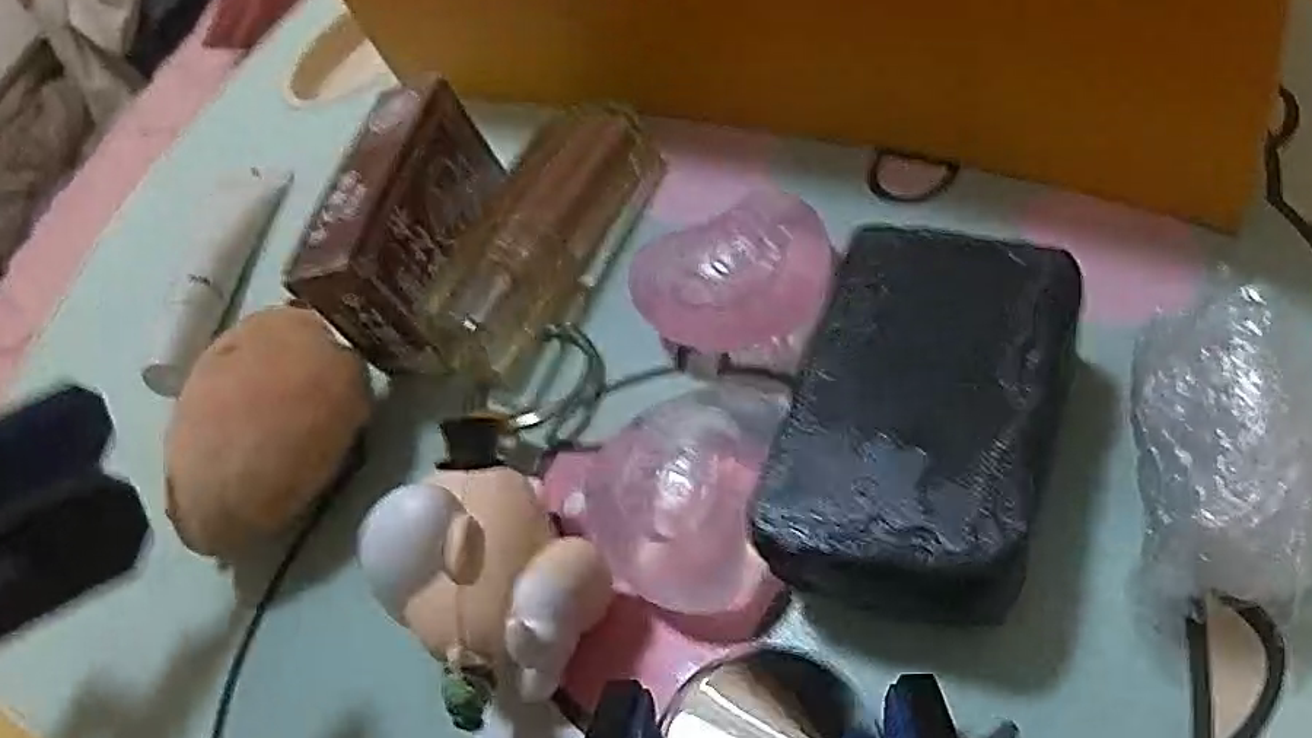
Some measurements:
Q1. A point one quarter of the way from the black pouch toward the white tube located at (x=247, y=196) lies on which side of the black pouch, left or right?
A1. Left

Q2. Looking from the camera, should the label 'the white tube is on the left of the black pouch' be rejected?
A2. No

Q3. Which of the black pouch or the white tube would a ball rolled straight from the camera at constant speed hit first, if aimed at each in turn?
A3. The black pouch

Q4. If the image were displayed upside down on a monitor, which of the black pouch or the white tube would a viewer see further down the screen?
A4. The white tube

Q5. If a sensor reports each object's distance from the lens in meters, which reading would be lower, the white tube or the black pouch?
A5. The black pouch

